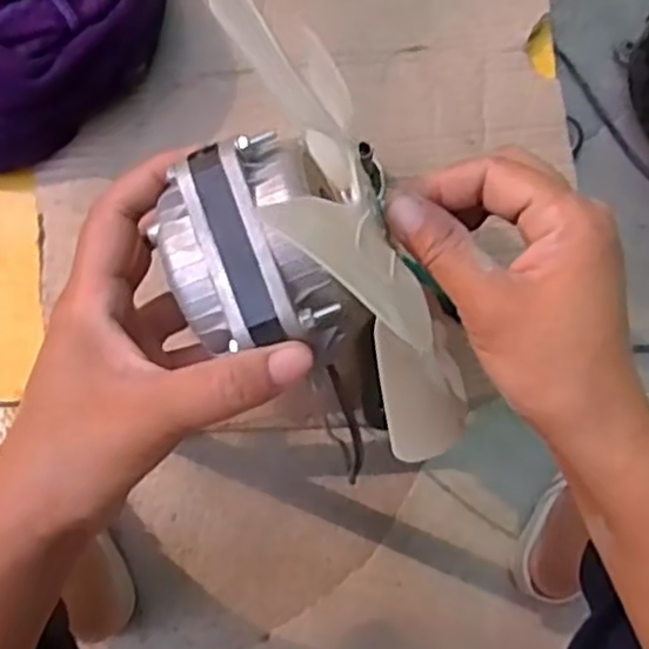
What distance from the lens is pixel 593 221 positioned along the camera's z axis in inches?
11.43

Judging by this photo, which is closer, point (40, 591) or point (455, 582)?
point (40, 591)

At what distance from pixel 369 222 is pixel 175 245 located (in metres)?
0.071

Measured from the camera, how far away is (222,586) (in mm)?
827

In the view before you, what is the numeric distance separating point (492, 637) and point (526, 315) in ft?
2.116

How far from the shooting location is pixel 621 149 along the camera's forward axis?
0.929 meters

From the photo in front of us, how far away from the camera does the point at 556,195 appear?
29.3 centimetres

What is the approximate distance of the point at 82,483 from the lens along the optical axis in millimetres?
279

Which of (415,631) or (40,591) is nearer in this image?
(40,591)

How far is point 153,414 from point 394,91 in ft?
0.904

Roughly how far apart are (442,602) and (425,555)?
0.175 feet

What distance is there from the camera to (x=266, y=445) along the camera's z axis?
85.6cm

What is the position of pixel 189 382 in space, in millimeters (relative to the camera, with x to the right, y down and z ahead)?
(-47, 21, 280)

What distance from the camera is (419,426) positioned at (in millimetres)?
300

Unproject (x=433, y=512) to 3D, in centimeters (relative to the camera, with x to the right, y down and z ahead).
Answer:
(12.0, 20.7, 84.6)

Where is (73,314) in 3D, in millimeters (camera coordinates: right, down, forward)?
(-93, -3, 299)

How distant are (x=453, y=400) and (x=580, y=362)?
6.1 cm

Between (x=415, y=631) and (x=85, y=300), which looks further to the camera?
(x=415, y=631)

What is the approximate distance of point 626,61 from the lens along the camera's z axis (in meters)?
0.954

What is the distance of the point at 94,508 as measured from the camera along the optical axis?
0.929ft

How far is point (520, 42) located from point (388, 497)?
1.690ft
